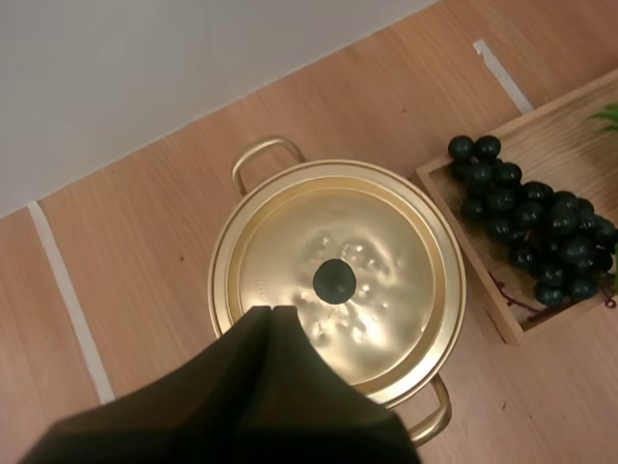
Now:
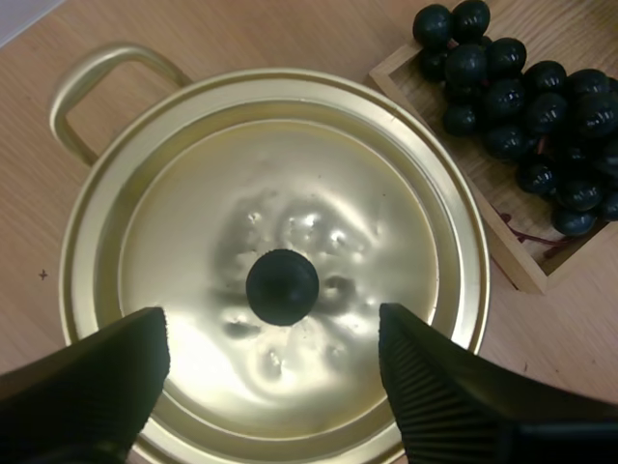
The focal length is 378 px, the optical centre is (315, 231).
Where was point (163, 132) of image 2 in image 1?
[286, 185]
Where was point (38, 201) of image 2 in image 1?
[190, 212]
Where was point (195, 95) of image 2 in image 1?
[307, 168]
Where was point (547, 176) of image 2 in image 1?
[528, 257]
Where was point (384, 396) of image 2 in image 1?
[383, 372]
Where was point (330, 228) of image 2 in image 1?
[368, 255]
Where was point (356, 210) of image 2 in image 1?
[387, 249]
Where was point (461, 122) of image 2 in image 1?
[472, 211]
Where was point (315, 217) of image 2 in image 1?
[361, 247]
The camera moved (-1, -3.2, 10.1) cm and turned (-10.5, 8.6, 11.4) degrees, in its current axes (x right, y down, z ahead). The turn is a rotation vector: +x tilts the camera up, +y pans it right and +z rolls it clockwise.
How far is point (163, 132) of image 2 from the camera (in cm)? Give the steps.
Same point in image 1: (286, 185)
Lens distortion: small
Corrected for the turn = (286, 185) rotated by (10.5, -8.6, -11.4) degrees = (209, 124)
Disparity in x = 209 − 163 = 46 px
Pixels from centre = 209 − 315 = -106 px
Depth = (focal length × move right − pixels from centre × move ahead) ÷ disparity = (378 × (-1) − (-106) × 10.1) ÷ 46 = (-378 − (-1070.6)) ÷ 46 = 692.6 ÷ 46 = 15.1 cm
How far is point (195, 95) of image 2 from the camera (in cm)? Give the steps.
Same point in image 1: (307, 168)
Lens distortion: small
Corrected for the turn = (307, 168) rotated by (10.5, -8.6, -11.4) degrees = (228, 101)
Disparity in x = 228 − 195 = 33 px
Pixels from centre = 228 − 315 = -87 px
Depth = (focal length × move right − pixels from centre × move ahead) ÷ disparity = (378 × (-1) − (-87) × 10.1) ÷ 33 = (-378 − (-878.7)) ÷ 33 = 500.7 ÷ 33 = 15.2 cm
